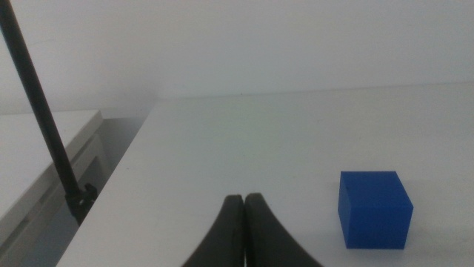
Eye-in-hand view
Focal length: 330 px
### How far laterally do the gripper fingers have to travel to be aligned with the thin dark pole at [41, 111]?
(1) right 0.238 m
(2) left 0.238 m
(2)

### Lateral offset, tool tip to the blue cube at [374, 210]?
(1) left 0.111 m
(2) right 0.111 m
(2)

### How far in front of the end effector tip, along its axis, is the thin dark pole at [41, 111]?
(1) 0.287 m
(2) 0.192 m
(1)

### would 0.1 m of forward travel leave the gripper short of the blue cube at [374, 210]
(1) No
(2) Yes
(2)

